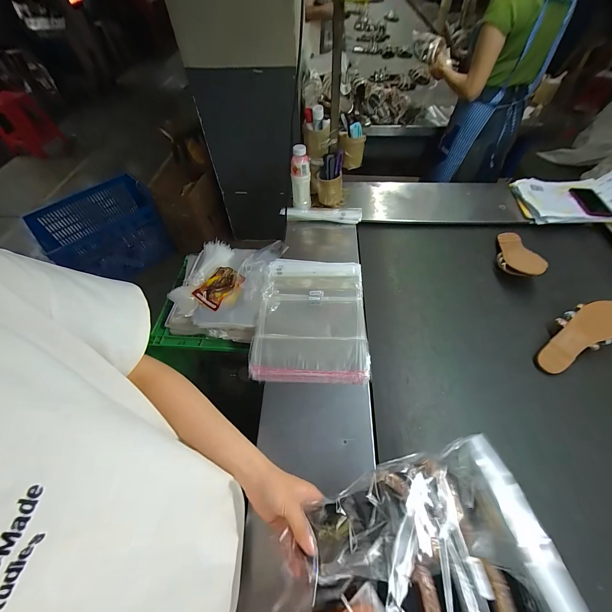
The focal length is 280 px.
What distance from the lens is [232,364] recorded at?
116.9 centimetres

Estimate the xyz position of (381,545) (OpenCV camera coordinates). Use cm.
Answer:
(8.9, 28.3, 33.0)

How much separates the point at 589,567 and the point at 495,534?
1.408ft

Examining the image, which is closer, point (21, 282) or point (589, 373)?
point (21, 282)

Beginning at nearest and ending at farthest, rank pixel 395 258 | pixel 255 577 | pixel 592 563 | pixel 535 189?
pixel 255 577 < pixel 592 563 < pixel 395 258 < pixel 535 189

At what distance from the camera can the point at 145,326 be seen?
12.77 inches

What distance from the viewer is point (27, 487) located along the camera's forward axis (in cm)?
16.2

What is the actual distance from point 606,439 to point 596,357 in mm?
177

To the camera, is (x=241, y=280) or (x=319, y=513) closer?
(x=319, y=513)

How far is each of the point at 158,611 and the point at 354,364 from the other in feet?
1.609

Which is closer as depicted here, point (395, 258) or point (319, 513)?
point (319, 513)

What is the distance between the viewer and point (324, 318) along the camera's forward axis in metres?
0.719

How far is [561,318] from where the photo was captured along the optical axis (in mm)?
693

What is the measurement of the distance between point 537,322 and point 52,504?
0.918 meters

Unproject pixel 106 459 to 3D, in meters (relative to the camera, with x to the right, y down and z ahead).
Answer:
(-0.153, 0.118, 0.214)

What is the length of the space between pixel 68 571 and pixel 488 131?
63.73 inches

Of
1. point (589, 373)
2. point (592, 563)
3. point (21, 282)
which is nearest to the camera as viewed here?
point (21, 282)

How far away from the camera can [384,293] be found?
83.2cm

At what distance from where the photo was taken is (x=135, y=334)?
311 millimetres

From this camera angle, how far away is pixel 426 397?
2.033ft

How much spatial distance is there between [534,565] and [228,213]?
2014 mm

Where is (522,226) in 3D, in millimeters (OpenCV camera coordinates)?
(722, -264, 928)

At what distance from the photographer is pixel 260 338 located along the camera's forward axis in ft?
2.299
